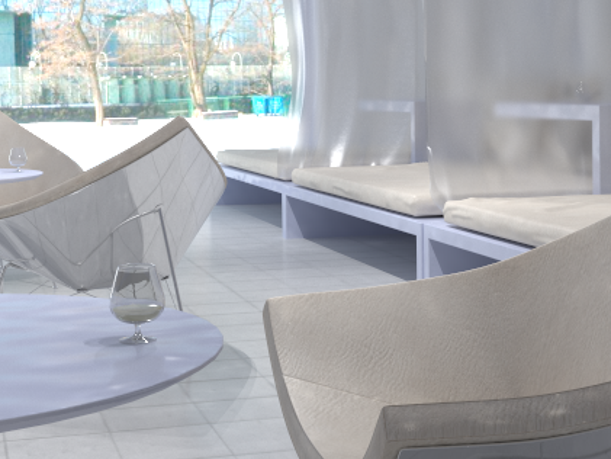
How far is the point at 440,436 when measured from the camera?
1493 millimetres

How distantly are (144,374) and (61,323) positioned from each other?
35cm

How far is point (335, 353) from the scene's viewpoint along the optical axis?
2.24 m

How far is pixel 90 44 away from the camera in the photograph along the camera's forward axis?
11.3m

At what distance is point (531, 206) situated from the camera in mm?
4623

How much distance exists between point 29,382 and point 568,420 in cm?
61

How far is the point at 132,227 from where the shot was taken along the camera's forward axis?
4.03m

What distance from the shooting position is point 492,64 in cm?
509

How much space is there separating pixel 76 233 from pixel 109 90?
7651mm

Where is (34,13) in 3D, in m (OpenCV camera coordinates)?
(-2.38, -1.89, 11.18)

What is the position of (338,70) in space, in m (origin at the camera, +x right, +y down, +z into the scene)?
(0.19, -0.90, 7.22)

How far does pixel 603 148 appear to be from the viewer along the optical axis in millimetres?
5245

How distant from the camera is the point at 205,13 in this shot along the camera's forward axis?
11.6 m

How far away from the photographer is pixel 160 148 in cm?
390

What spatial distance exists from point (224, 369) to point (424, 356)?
171 centimetres

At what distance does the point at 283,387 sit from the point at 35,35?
31.3ft

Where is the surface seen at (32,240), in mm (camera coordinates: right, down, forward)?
(-833, 31, 3952)
